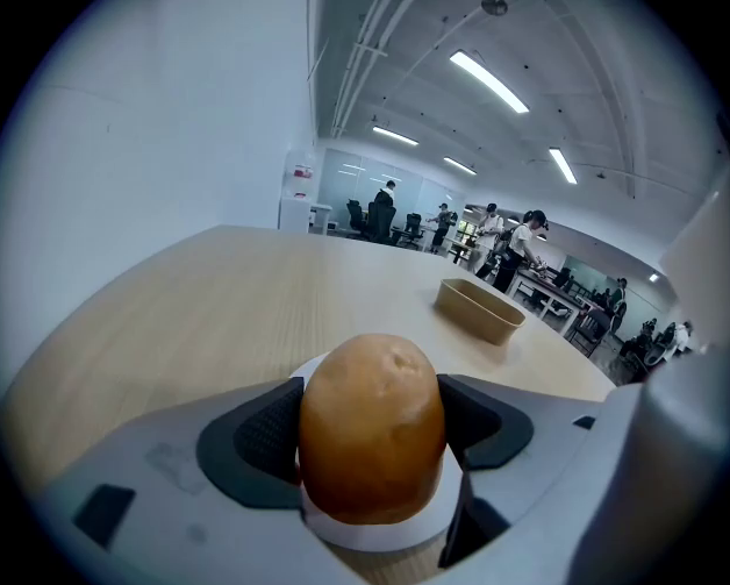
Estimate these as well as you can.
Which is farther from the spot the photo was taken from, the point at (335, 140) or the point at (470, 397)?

The point at (335, 140)

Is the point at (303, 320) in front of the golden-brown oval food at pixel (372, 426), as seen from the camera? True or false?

False

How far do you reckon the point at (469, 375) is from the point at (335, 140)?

4845 millimeters

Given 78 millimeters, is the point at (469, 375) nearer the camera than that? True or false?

False

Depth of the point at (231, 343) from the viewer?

137 millimeters

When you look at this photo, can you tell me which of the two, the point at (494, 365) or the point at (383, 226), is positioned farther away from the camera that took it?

The point at (383, 226)

